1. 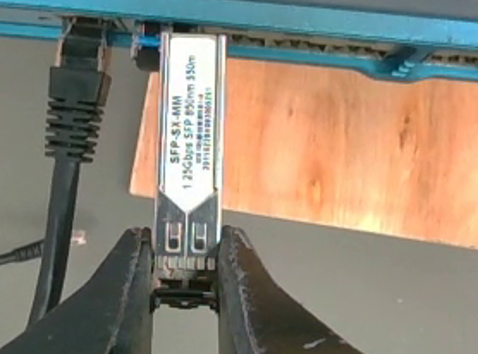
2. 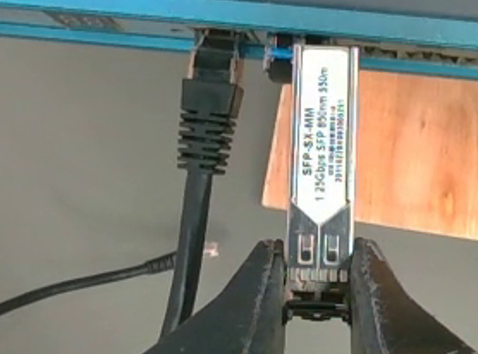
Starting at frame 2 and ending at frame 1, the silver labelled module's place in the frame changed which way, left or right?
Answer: Left
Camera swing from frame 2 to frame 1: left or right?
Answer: Right
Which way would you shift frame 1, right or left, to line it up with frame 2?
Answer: Right
